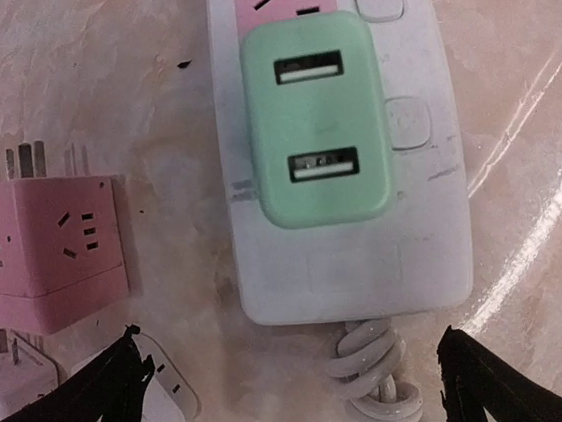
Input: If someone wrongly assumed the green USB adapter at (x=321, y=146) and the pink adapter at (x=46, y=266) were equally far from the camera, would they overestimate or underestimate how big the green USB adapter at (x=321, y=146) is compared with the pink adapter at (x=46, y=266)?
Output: Overestimate
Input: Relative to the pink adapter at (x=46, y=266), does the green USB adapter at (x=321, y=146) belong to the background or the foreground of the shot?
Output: The foreground
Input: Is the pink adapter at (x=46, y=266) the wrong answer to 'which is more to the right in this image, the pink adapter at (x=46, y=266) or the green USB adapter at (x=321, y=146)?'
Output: Yes
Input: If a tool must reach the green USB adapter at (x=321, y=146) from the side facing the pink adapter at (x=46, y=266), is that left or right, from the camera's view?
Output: Left
